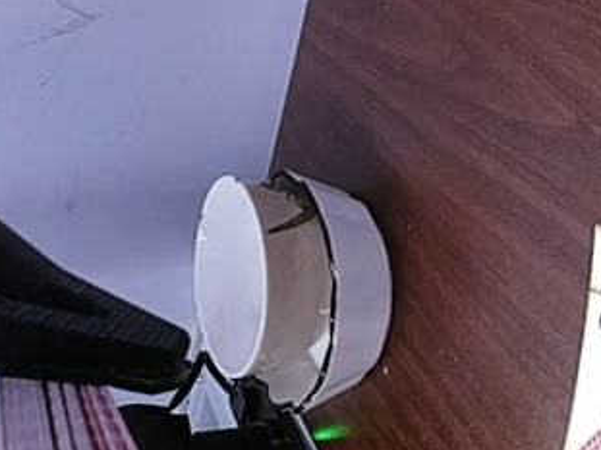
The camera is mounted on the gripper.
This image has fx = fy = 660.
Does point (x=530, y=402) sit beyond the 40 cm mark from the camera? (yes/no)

no

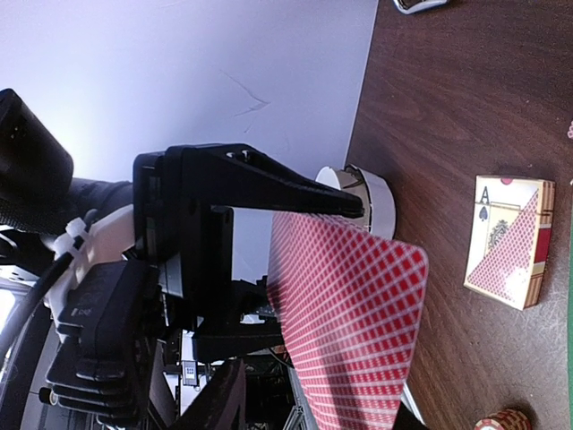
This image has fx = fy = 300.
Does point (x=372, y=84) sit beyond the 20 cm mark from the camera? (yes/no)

yes

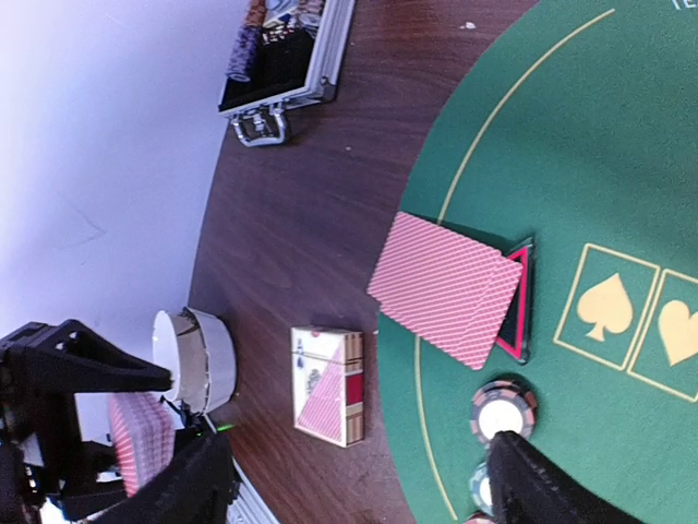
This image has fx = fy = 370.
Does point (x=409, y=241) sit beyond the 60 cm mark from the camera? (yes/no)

no

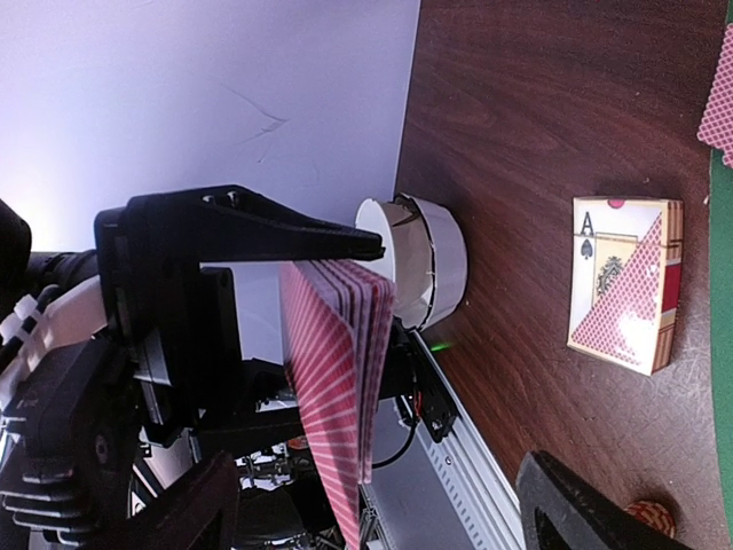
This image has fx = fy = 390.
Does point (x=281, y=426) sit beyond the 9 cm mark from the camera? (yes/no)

yes

